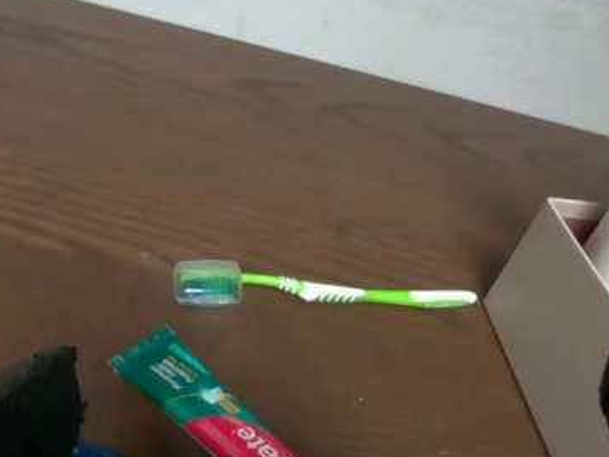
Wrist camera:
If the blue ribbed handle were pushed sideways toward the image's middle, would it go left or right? Right.
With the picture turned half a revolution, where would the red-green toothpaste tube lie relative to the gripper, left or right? Right.
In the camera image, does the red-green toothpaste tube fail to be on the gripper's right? Yes.
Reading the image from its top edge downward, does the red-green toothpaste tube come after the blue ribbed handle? No.
